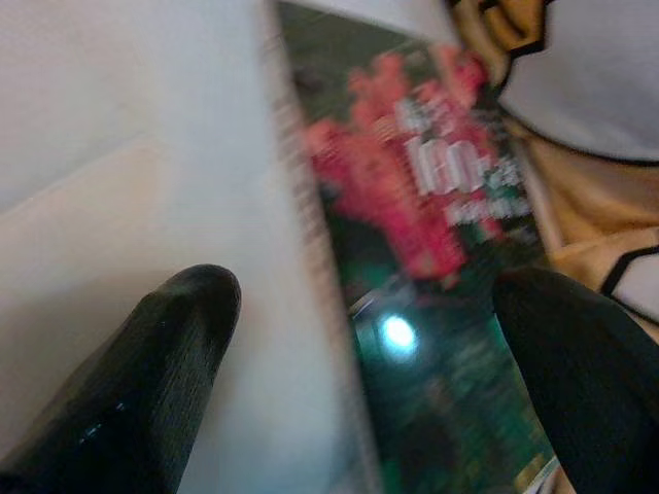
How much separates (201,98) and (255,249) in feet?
0.15

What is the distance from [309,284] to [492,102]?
150 millimetres

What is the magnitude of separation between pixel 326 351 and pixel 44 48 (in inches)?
4.16

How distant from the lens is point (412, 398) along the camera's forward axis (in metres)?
0.14

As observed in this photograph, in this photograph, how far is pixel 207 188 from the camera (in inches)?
4.57

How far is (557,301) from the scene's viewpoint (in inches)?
3.06

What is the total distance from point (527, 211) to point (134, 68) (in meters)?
0.18

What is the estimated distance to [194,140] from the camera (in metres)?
0.12

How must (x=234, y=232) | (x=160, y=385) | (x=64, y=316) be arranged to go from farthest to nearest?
(x=234, y=232), (x=64, y=316), (x=160, y=385)

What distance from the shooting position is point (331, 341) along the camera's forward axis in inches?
5.08

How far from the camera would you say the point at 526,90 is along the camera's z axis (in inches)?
9.83

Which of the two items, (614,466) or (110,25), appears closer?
(614,466)

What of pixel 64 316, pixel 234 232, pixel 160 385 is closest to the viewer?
pixel 160 385

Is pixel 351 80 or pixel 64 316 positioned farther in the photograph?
pixel 351 80

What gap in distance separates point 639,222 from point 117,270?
0.28 m

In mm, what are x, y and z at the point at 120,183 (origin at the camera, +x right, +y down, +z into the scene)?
(-51, -15, 101)

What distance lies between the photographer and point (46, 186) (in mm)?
92

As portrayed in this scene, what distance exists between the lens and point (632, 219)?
0.25 metres

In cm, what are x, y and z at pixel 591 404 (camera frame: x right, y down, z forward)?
(4.2, 2.5, 6.8)

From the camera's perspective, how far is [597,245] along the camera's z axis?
0.814ft

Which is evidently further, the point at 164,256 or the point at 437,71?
the point at 437,71

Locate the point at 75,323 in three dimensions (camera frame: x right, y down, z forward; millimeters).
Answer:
(-55, 16, 89)

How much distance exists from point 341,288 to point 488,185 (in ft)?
0.33
